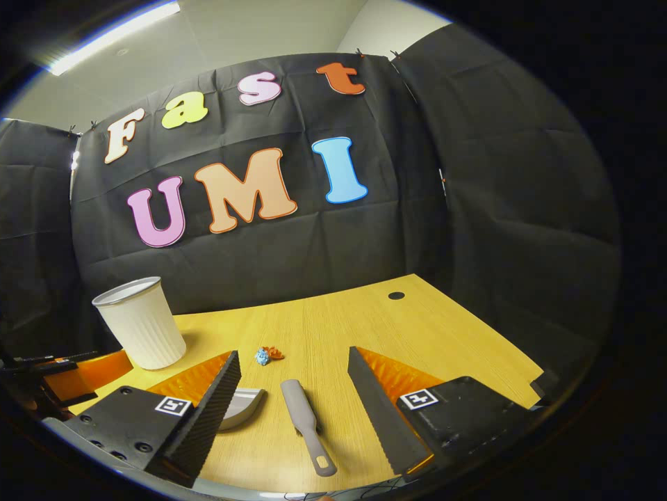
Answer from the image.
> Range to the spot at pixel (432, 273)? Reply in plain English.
The estimated depth of the spot at pixel (432, 273) from the camera is 100.0 centimetres.
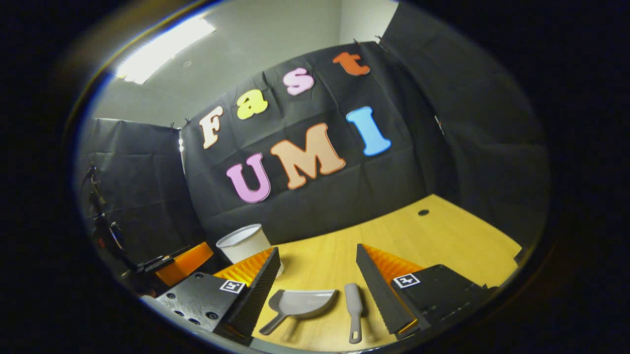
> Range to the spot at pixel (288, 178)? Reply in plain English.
The estimated depth of the spot at pixel (288, 178) from the camera is 62.5 centimetres.
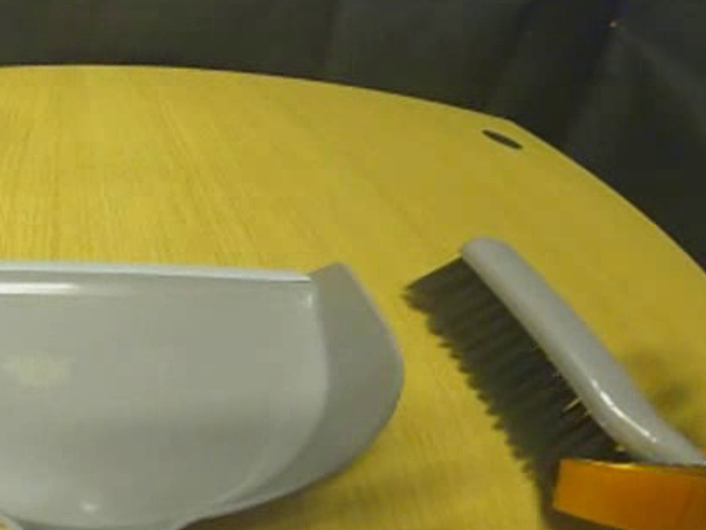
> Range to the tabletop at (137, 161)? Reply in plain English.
The estimated depth of the tabletop at (137, 161) from the camera is 31.6 centimetres.
